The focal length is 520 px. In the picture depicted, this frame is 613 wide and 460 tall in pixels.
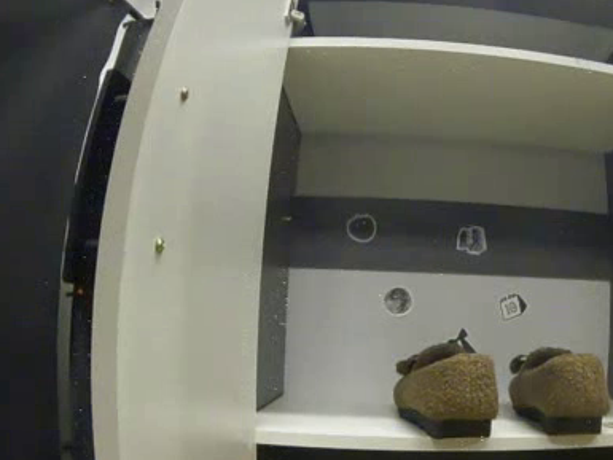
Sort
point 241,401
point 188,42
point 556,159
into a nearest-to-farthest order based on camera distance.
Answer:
point 188,42
point 241,401
point 556,159

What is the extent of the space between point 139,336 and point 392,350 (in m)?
0.532

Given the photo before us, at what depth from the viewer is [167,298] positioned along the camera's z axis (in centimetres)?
27.2

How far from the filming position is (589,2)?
558mm

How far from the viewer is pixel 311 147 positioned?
778 mm

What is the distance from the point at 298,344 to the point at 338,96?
1.314 ft

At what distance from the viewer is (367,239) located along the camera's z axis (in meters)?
0.740

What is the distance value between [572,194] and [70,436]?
1.085m

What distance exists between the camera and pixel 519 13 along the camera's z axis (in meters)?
0.626

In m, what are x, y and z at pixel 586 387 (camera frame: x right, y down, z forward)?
(0.239, 0.147, 0.367)

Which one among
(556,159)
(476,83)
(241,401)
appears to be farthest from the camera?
(556,159)

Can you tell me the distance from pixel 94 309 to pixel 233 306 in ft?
0.596

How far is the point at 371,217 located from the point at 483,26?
373 mm

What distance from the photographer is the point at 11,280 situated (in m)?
0.836

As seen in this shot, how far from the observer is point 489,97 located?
60.7cm

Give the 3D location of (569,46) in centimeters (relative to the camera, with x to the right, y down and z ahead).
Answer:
(38.4, -34.5, 67.3)

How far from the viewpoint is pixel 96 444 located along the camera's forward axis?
206 millimetres

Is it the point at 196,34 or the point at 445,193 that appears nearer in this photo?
the point at 196,34

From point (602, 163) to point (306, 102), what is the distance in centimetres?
47.3

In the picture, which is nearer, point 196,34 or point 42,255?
point 196,34

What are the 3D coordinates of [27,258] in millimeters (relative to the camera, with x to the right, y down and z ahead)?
(-543, 36, 884)

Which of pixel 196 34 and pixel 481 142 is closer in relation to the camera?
pixel 196 34

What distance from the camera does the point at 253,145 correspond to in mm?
441
